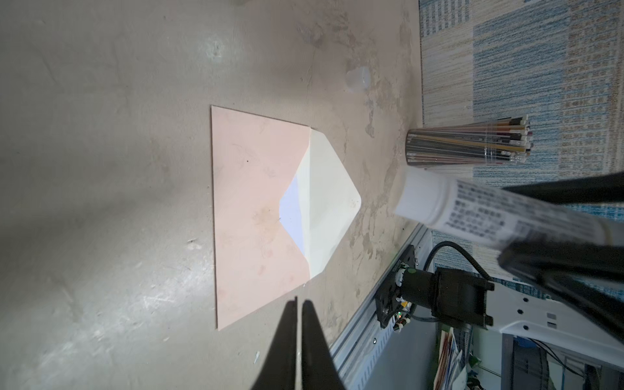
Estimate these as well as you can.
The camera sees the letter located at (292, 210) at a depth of 224 mm.
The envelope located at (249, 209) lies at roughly 187 mm from the camera.
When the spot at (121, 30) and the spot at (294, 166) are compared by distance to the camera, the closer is the spot at (121, 30).
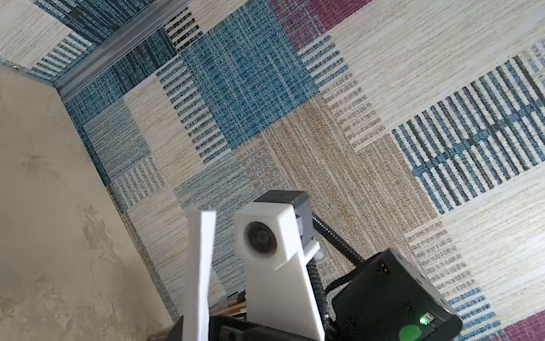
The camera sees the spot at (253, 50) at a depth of 759 mm.
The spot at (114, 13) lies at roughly 700 mm from the camera.
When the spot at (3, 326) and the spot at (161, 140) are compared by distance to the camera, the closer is the spot at (3, 326).
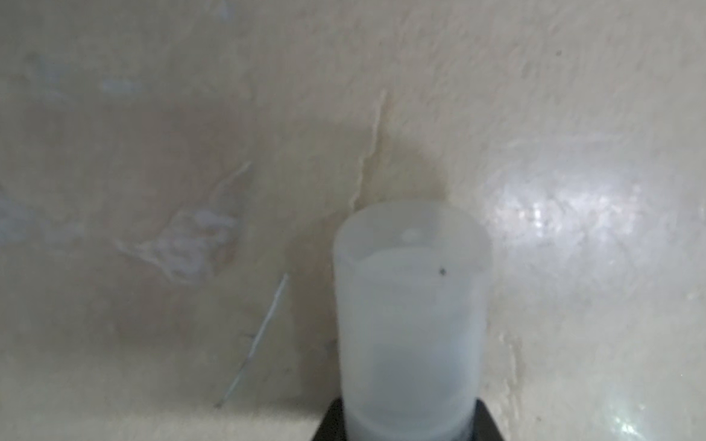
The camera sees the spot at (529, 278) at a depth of 81 mm.
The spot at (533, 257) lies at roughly 78 mm from the camera.
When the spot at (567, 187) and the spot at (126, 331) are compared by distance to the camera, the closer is the spot at (567, 187).
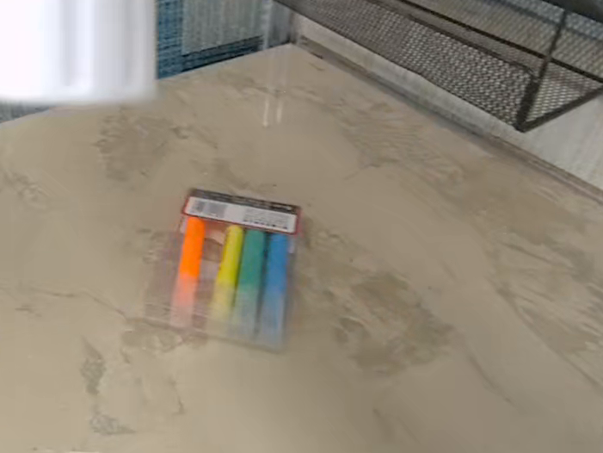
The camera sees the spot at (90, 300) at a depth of 391 mm.
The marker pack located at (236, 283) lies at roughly 414 mm from the camera.
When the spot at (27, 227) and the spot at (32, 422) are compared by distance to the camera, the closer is the spot at (32, 422).
